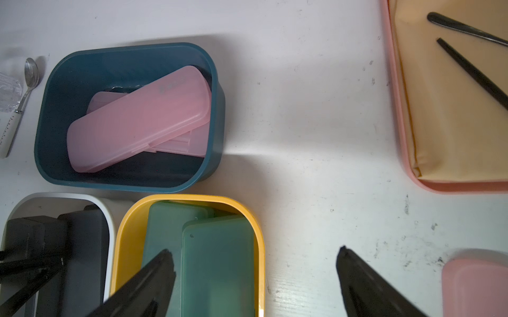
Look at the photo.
**Q: lateral offset of the blue tub located at <117, 69> from the end effector's fingertips.
A. 0.212 meters to the left
B. 0.212 meters to the right**
A

**In which lateral direction, left or right, does the yellow tub located at <129, 246> sit relative to the gripper?
A. left
B. right**
A

**Up or down from the gripper's aim in the wrist cam: how far to the blue tub located at <117, 69>?
A. 0.078 meters down
B. 0.078 meters up**
B

